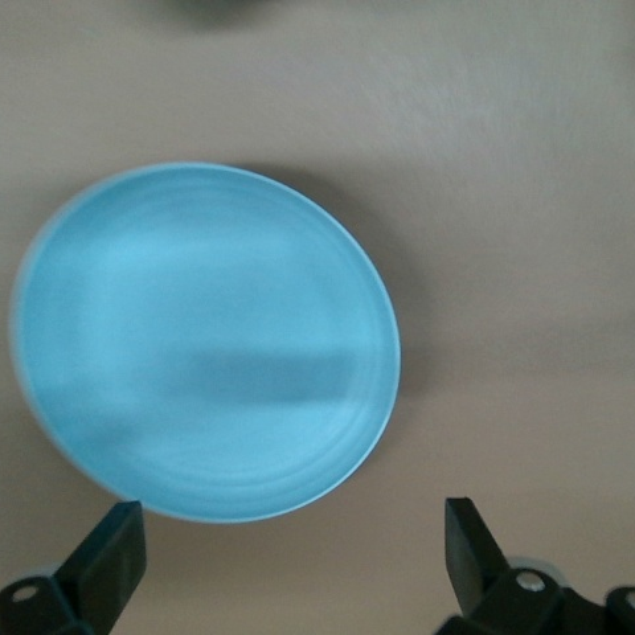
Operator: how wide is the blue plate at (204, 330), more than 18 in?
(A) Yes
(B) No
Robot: B
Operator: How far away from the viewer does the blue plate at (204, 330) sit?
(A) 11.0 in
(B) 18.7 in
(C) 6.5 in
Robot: A
